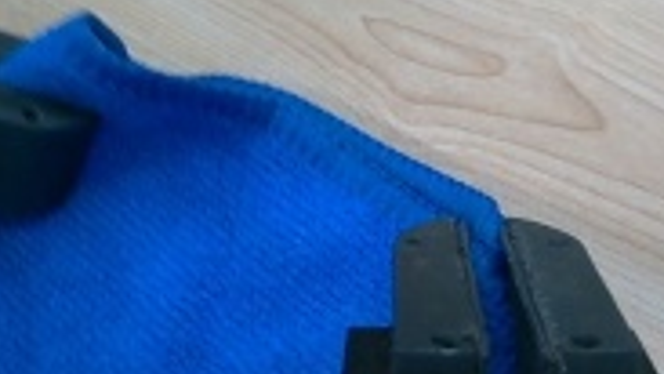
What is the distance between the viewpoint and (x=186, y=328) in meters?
0.122

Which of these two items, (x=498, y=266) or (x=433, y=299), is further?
(x=498, y=266)

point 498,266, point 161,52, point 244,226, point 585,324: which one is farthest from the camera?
point 161,52

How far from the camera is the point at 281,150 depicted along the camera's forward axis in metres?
0.137

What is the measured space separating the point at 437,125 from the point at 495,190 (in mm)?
20

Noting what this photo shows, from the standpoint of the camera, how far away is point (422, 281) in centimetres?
8.6

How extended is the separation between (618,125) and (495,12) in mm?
41

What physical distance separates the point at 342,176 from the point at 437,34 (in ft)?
0.201

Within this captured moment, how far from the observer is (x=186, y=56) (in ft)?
0.630

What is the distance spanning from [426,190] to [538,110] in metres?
0.049

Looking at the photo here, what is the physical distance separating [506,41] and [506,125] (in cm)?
2.3

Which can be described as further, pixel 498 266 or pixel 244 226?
pixel 244 226

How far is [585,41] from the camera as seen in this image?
6.54 inches

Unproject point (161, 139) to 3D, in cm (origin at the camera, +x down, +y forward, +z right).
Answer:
(-0.8, 14.5, -3.0)

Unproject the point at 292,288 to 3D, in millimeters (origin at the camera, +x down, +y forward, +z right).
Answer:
(15, 120, -6)

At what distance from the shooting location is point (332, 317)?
0.114m

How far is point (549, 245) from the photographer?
95 mm

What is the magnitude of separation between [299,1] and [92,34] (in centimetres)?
6.3

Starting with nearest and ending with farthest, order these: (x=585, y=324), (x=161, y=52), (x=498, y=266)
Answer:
(x=585, y=324) < (x=498, y=266) < (x=161, y=52)

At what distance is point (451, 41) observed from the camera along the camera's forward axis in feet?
0.574

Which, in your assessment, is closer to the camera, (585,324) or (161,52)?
(585,324)

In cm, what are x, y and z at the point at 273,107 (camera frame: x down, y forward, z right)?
(-1.4, 14.1, -1.0)

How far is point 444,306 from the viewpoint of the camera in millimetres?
81
